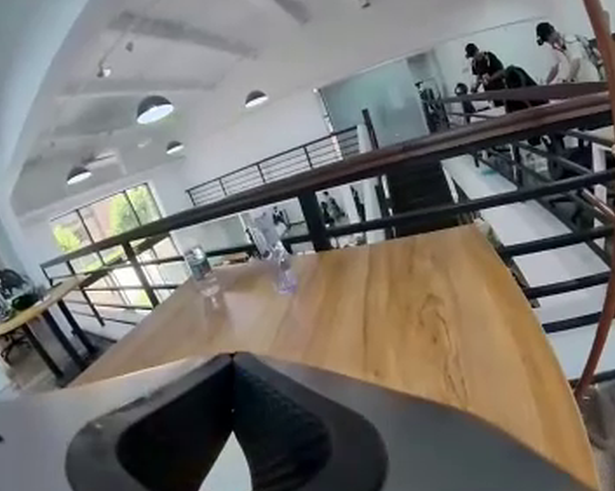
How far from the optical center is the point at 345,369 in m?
0.40

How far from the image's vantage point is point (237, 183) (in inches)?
249.46

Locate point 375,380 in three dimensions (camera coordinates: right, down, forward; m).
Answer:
(0.104, 0.193, 0.369)

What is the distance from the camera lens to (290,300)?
0.63m

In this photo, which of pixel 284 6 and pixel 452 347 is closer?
pixel 452 347

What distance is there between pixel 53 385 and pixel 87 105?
14.177 feet

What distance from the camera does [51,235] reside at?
3.52m

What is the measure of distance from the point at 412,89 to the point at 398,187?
217.9 centimetres

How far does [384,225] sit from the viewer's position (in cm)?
88.6

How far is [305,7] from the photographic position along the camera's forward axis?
12.625ft

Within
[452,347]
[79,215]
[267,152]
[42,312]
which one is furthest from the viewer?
[267,152]

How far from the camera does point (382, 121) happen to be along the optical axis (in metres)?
5.29

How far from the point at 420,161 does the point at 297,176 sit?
388mm

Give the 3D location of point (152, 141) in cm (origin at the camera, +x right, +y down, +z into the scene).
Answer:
(-367.5, -256.0, 534.4)

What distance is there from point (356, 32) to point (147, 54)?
388.1 cm

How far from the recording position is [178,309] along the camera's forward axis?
73.7 centimetres

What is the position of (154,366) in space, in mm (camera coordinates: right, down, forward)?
(-338, 290, 510)

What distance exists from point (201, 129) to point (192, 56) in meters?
2.16

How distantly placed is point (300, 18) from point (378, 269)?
5.62 m

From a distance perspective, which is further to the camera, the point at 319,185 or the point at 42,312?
the point at 42,312

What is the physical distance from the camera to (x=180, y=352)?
1.767ft

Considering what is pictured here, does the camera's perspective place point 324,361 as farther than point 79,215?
No

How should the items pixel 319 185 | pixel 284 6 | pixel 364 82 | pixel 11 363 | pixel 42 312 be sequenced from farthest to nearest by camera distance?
pixel 364 82 > pixel 284 6 > pixel 11 363 > pixel 42 312 > pixel 319 185
